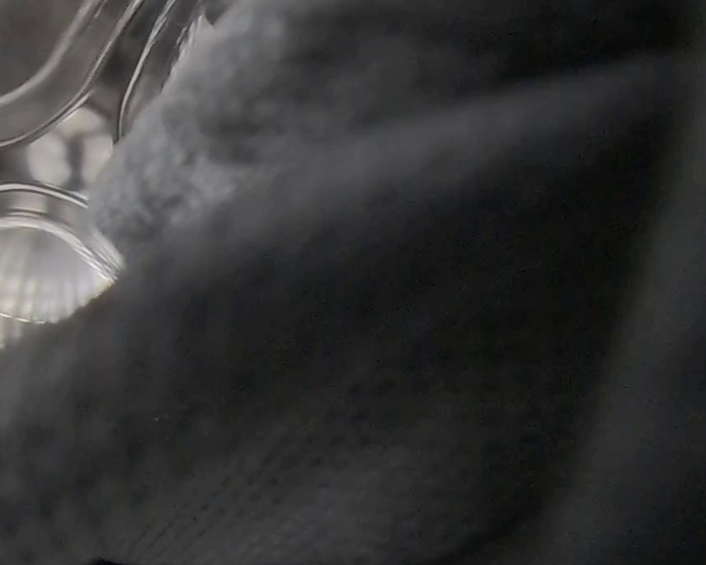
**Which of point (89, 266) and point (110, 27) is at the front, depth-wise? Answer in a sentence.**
Pretty sure it's point (110, 27).

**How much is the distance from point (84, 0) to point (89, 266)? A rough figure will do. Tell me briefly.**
Close to 25 centimetres.

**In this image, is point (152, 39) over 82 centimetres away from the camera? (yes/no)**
no

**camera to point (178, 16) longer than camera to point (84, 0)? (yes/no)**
yes

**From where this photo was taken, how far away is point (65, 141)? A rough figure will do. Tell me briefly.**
Looks like 34 centimetres.

